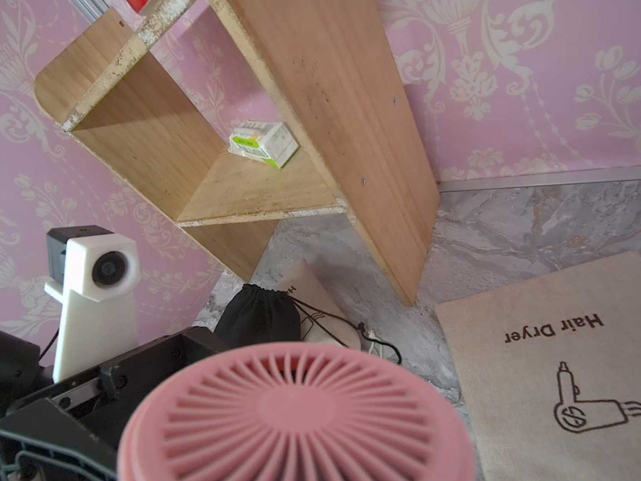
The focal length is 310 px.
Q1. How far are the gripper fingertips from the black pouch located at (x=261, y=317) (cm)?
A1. 34 cm.

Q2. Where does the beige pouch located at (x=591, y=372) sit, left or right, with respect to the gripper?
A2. Right.

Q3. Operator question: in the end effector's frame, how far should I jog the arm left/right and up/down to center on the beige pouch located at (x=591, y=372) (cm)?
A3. Right 30 cm, then down 14 cm.

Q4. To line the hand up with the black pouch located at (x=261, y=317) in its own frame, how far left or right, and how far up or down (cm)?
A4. Left 4 cm, then down 17 cm.

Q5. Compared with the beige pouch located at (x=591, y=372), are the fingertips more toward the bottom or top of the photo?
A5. Bottom.

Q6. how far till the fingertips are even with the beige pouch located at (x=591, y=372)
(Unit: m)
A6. 0.17 m.

